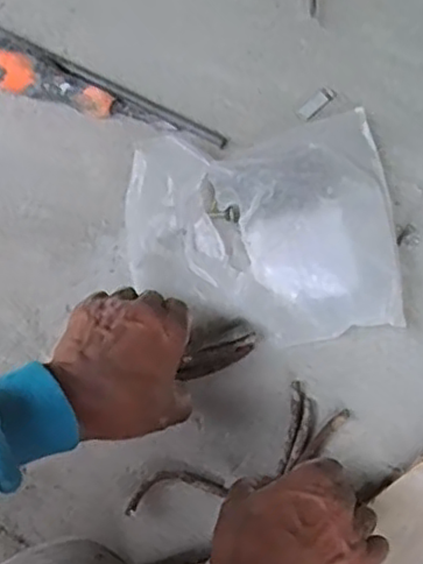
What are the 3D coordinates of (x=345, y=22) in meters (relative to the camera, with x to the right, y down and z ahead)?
(0.109, -0.208, 0.595)

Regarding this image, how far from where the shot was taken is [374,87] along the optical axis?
585 mm

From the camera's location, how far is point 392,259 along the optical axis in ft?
1.710

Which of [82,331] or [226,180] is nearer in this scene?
[82,331]

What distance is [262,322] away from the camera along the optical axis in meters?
0.537

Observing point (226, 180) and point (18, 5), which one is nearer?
point (226, 180)

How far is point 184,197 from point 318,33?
0.595 feet

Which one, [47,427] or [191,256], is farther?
[191,256]

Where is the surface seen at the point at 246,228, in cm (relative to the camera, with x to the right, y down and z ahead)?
(2.7, -3.9, 54.7)

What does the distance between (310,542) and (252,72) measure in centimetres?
36.6

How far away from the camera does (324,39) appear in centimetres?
59.3

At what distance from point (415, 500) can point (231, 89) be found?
1.130 ft

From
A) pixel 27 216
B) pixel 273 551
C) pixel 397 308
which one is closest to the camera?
pixel 273 551

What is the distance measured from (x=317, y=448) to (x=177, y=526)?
114 millimetres

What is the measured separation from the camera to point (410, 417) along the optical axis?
51.6cm

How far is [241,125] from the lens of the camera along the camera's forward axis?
578 millimetres

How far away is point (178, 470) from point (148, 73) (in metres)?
0.313

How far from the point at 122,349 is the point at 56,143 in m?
0.215

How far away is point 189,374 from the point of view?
52.4 centimetres

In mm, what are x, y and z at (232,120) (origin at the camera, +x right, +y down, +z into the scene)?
(17, -126, 580)

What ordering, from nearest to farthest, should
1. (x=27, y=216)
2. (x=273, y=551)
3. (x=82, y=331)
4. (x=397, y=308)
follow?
(x=273, y=551)
(x=82, y=331)
(x=397, y=308)
(x=27, y=216)

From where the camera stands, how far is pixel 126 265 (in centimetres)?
54.8

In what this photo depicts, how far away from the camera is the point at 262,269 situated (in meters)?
0.542
